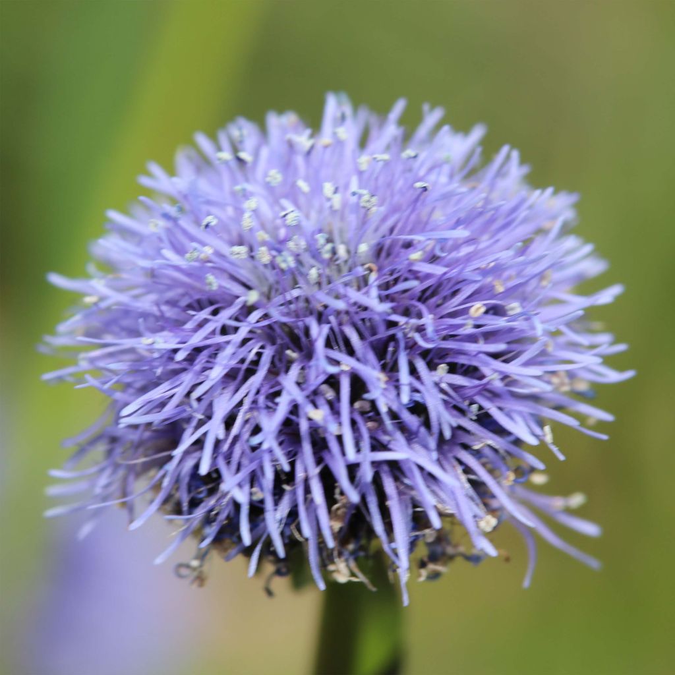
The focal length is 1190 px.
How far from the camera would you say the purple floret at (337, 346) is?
approx. 4.1 cm

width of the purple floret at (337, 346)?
approx. 2.0 cm

